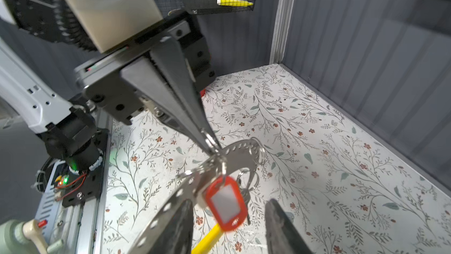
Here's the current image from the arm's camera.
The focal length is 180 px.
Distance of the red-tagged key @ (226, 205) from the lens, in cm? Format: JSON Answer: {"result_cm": 11.2}
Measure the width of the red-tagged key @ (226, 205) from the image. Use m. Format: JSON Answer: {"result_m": 0.021}
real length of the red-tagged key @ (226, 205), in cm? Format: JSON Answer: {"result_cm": 3.2}
